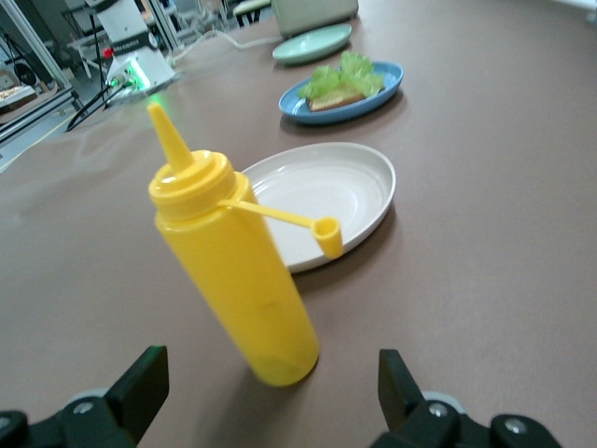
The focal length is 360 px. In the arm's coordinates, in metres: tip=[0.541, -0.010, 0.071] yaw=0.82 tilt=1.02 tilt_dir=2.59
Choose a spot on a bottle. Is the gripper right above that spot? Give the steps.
Bottle: pixel (222, 245)
Going straight down, the gripper lands at: (321, 418)
Error right in the image ≈ -0.009 m
Error up in the image ≈ 0.030 m
Image right, in the arm's axes = (cos(yaw), sin(yaw)) = (cos(0.82), sin(0.82)) = (0.682, 0.731)
Image up, in the arm's axes = (-sin(yaw), cos(yaw)) = (-0.731, 0.682)
Move = error right * image right + error up * image up = -0.009 * (0.682, 0.731) + 0.030 * (-0.731, 0.682) = (-0.028, 0.014) m
Target = tip + move = (0.541, -0.010) + (-0.028, 0.014) = (0.513, 0.004) m
Length of the move = sqrt((-0.028)^2 + 0.014^2) = 0.031 m
Lined up (within 0.02 m)? 0.031 >= 0.02, so no
